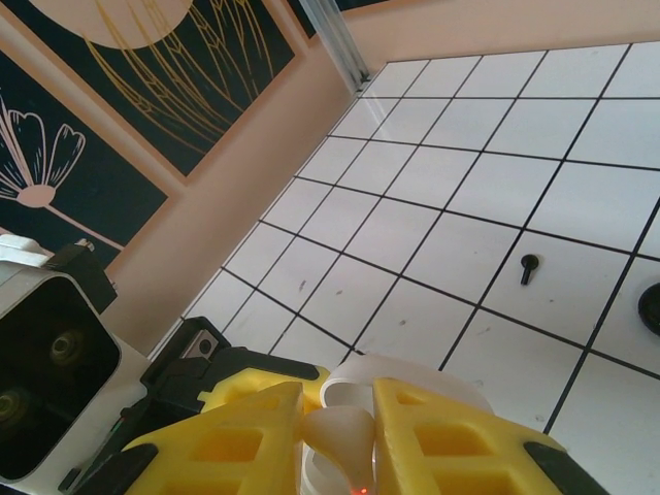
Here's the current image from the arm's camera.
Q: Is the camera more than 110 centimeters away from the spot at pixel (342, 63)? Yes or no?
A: No.
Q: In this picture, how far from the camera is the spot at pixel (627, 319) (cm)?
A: 33.2 centimeters.
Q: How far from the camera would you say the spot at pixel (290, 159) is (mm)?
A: 791 millimeters.
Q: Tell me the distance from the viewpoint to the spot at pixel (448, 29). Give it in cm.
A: 64.8 centimeters.
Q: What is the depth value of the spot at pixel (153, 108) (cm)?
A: 61.1 centimeters.
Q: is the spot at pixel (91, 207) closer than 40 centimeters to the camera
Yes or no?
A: No.
